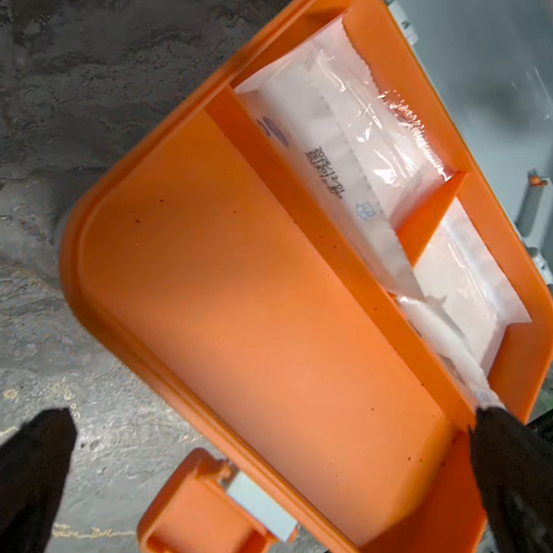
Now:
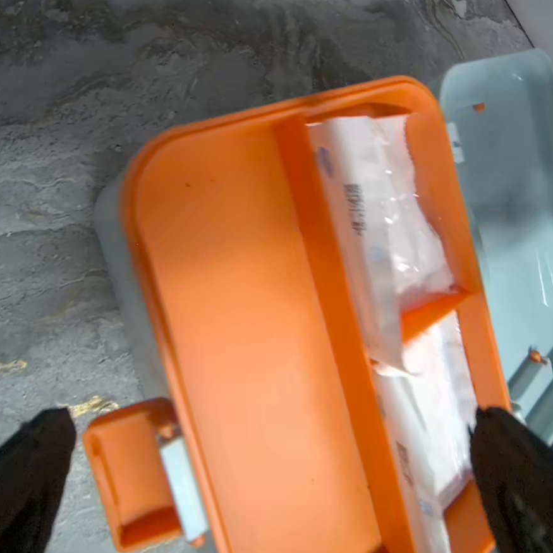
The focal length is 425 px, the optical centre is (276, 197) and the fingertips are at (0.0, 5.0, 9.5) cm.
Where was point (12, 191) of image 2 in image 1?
[86, 127]
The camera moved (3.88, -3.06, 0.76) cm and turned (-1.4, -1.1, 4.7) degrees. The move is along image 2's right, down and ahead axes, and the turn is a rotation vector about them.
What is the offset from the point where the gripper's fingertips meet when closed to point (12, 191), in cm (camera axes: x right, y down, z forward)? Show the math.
Same point in image 1: (86, 127)
Lens distortion: small
Corrected for the turn = (86, 127) rotated by (1.4, 1.1, -4.7) degrees = (90, 132)
Parallax in x = 90 - 12 = 78 px
Pixels from centre = 90 - 276 = -186 px
Depth = (focal length * move right - pixels from centre * move ahead) / parallax = (425 * 3.88 - (-186) * 0.76) / 78 = (1649 - (-141.36)) / 78 = 1790.36 / 78 = 23.0 cm
Right of the camera = (x - centre x) * depth / focal length = (12 - 276) * 23.0 / 425 = -14.3 cm
Down from the camera = (y - centre y) * depth / focal length = (191 - 197) * 23.0 / 425 = -0.3 cm
Offset = (right, down, depth) - fingertips = (-14.3, -0.3, 23.0) - (0.0, 5.0, 9.5) = (-14.3, -5.3, 13.5) cm
If I closed now, would that point be between the fingertips? no
